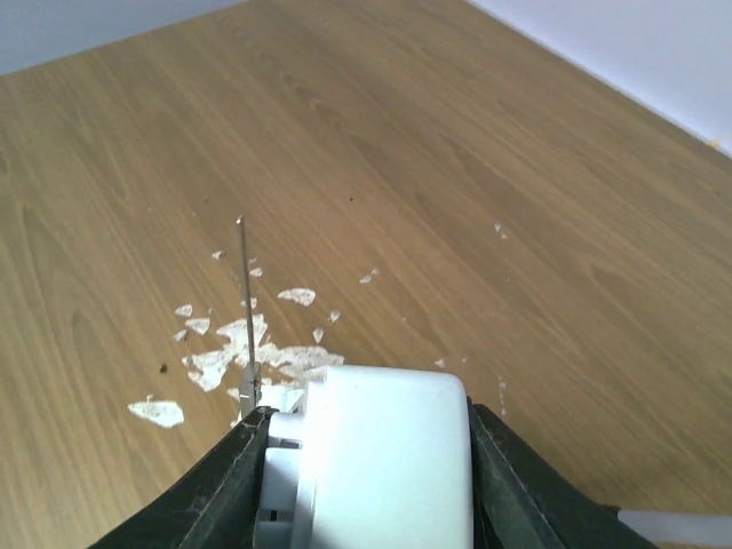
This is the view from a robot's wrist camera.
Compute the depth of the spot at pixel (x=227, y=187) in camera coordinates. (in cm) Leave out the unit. 39.2
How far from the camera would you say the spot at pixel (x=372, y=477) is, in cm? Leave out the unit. 7.5
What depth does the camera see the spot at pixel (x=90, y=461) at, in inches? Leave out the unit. 10.4
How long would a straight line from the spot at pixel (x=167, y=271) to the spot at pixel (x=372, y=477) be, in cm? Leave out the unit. 30.9
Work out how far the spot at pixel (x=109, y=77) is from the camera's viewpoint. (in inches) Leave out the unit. 18.7
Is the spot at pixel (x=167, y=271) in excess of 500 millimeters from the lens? no
